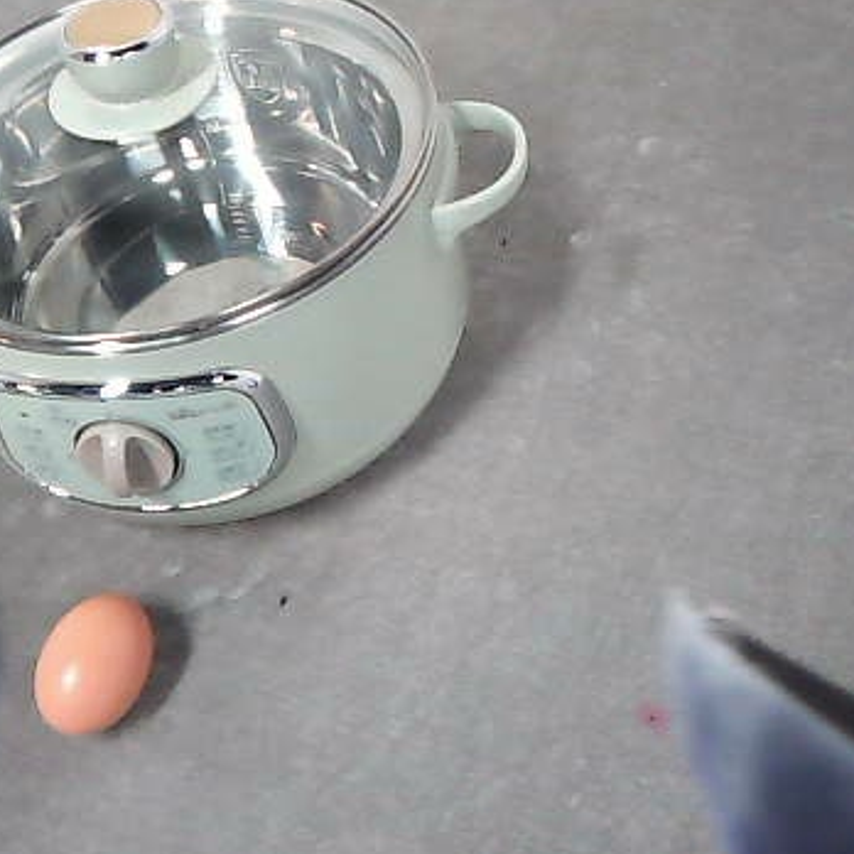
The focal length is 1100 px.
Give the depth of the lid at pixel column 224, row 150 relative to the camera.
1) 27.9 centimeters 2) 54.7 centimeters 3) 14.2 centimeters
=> 2
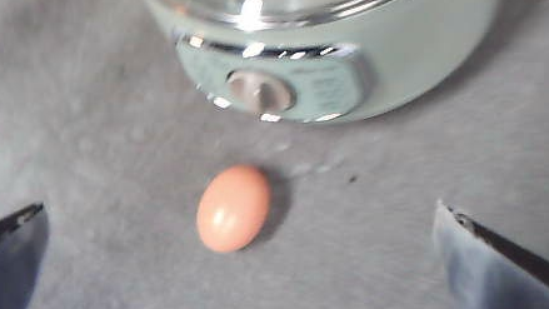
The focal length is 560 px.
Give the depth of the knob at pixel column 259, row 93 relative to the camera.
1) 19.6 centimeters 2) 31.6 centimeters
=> 2
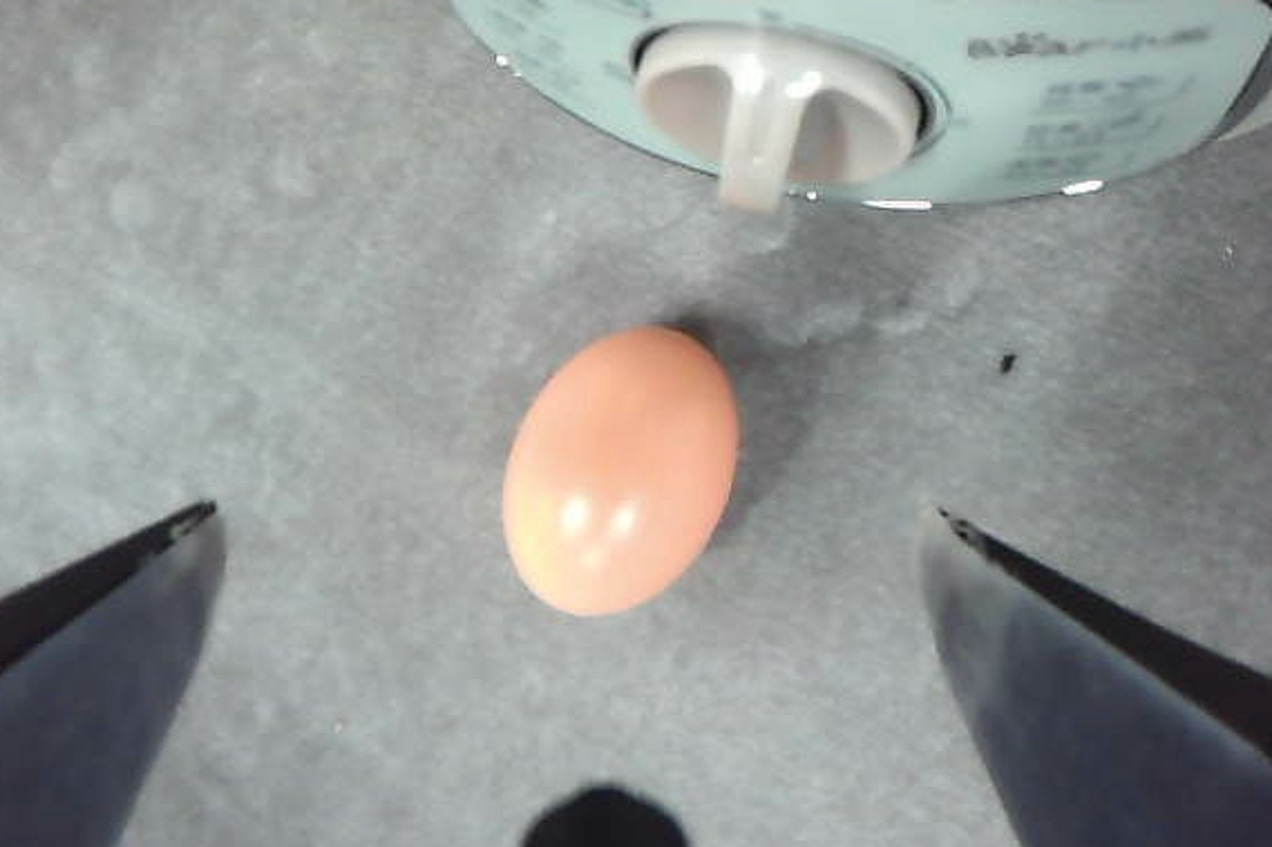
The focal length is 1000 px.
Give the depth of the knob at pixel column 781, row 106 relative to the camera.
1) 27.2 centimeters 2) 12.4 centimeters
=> 2
